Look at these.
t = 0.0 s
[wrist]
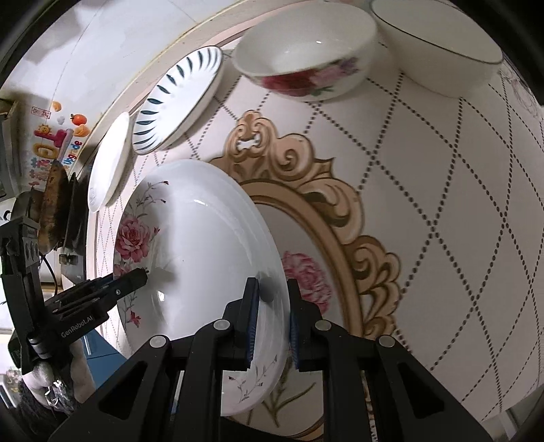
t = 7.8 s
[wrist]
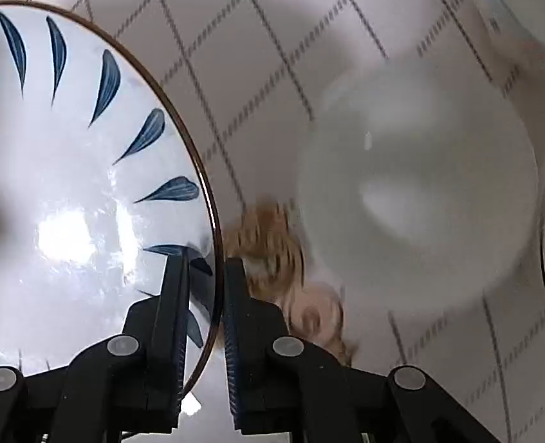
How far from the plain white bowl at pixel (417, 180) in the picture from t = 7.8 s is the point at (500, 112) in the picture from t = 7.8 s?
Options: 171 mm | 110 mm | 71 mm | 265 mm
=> 71 mm
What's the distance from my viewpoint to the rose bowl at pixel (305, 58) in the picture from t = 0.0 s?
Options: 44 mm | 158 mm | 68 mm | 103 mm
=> 158 mm
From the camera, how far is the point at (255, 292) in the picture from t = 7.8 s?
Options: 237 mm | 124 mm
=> 237 mm
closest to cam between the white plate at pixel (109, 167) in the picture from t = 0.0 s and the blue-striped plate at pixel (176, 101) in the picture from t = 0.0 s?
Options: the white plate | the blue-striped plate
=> the blue-striped plate
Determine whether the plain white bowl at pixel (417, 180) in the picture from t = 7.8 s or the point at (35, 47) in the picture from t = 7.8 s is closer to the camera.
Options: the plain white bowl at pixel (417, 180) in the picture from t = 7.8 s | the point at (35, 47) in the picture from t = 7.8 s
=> the point at (35, 47) in the picture from t = 7.8 s
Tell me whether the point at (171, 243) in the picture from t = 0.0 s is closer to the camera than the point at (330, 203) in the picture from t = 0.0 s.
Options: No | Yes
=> No
